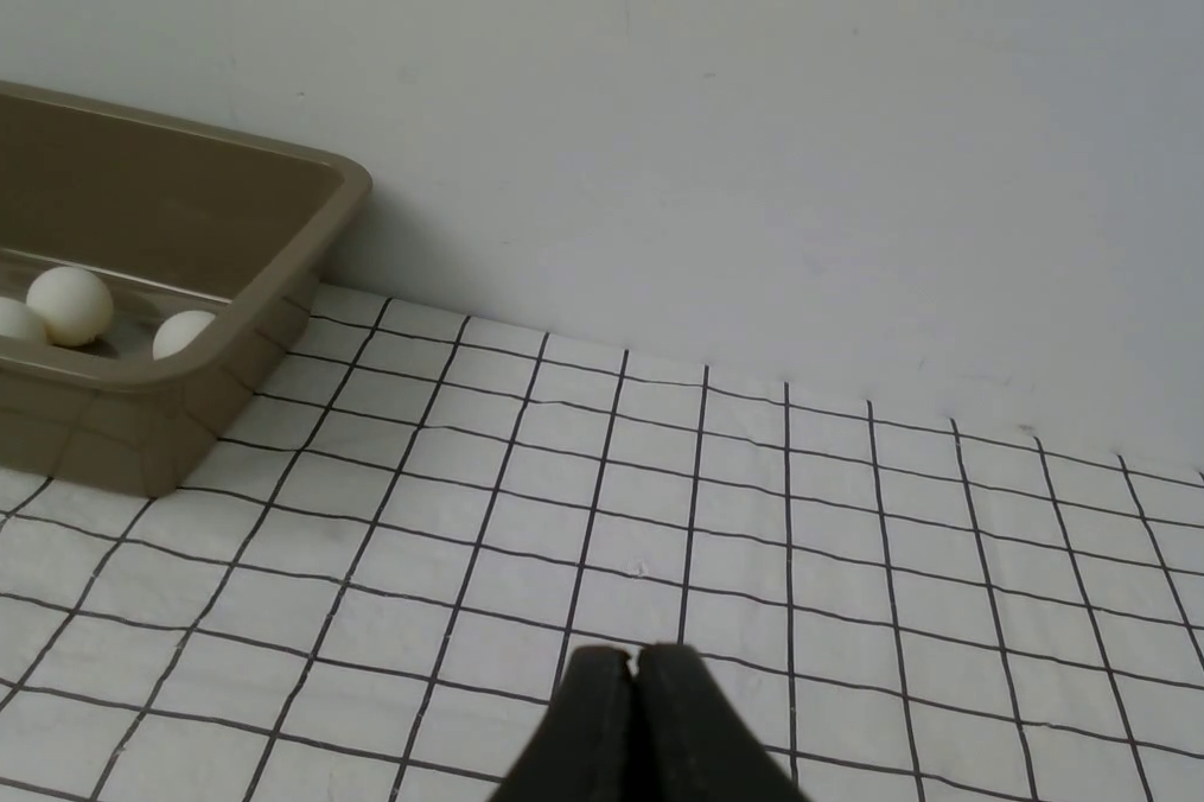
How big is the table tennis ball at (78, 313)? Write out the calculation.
Actual span ≈ 3.8 cm
Endpoints: (50, 271), (94, 337)
Span in the image = √((94 - 50)² + (337 - 271)²) = 79 px
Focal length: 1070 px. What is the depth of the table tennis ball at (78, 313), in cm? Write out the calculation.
Depth = focal length · actual span / span in the image = 1070 · 3.8 / 79 = 51.5 cm
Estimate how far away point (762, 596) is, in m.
0.49
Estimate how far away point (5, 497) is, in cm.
47.0
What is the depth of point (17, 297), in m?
0.59
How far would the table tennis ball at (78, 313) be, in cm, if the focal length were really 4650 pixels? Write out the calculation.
Depth = focal length · actual span / span in the image = 4650 · 3.8 / 79 = 223.7 cm
